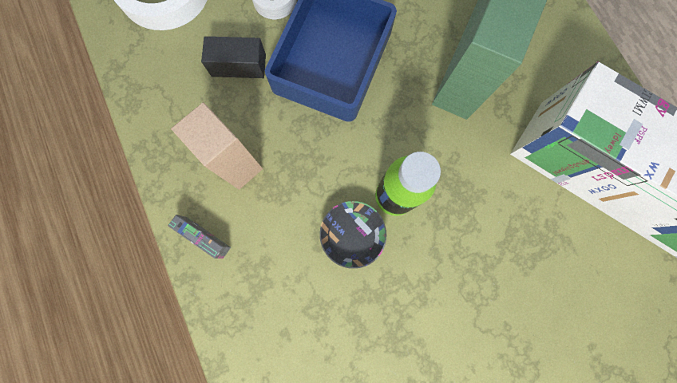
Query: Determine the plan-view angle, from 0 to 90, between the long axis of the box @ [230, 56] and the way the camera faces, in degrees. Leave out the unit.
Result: 88
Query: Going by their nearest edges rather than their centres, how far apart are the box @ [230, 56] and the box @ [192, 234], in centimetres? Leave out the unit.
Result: 16.4
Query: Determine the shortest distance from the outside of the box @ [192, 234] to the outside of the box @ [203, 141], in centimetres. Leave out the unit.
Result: 5.5
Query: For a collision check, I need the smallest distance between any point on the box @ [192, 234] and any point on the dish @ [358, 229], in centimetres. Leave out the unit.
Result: 9.5
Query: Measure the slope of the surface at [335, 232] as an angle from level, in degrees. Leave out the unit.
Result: 0
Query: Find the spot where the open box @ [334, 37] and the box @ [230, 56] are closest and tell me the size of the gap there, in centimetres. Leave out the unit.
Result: 1.1
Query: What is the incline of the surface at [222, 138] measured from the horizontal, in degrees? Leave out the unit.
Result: 0
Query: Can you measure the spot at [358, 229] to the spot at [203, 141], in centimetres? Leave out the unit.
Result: 17.7
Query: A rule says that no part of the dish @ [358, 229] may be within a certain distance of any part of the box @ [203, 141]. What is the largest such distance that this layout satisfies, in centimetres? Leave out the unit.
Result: 8.8
